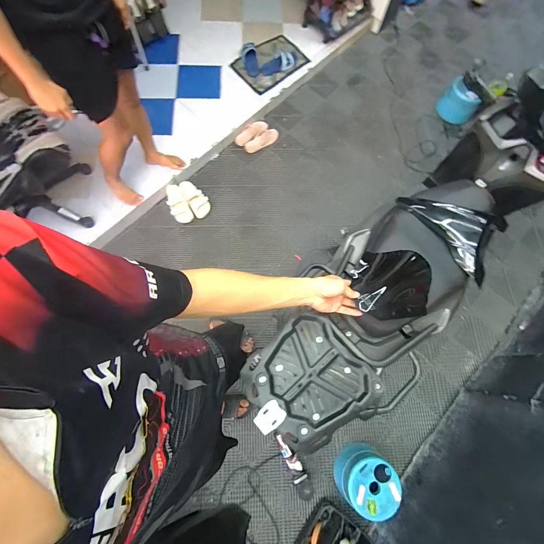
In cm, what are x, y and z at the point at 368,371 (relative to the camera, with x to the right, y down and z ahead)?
(21.8, 22.6, 64.5)

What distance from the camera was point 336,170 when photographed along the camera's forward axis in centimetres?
176.7

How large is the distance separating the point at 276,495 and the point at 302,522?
15.2 centimetres

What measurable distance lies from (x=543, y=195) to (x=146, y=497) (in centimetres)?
154.9

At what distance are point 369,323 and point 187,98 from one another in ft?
6.330

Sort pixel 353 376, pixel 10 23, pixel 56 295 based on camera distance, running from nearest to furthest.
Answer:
1. pixel 56 295
2. pixel 353 376
3. pixel 10 23

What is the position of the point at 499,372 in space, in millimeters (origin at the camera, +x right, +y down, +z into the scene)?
(1101, 487, 1379)

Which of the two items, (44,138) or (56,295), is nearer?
(56,295)

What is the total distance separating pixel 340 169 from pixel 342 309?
1.365m

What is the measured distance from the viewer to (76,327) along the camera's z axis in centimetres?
25.0

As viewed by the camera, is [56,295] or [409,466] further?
[409,466]

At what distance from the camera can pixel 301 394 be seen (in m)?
0.621

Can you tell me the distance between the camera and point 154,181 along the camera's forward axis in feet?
5.800

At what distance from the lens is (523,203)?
3.838ft

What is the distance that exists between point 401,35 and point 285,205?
5.455 feet

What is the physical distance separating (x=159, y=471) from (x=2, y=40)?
120.9 centimetres

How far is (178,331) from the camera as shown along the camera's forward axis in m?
0.616

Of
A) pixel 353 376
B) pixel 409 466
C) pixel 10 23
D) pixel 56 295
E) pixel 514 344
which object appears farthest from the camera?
pixel 514 344

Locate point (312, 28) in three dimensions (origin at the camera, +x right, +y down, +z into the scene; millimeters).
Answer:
(293, -1773, 2067)

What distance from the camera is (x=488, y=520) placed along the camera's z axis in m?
0.941

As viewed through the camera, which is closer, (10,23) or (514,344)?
(10,23)

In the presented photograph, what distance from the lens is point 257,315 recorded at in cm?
153.2

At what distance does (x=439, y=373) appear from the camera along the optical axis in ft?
4.973
